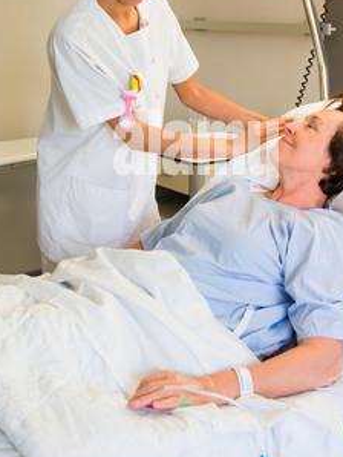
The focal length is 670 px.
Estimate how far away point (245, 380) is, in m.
1.19
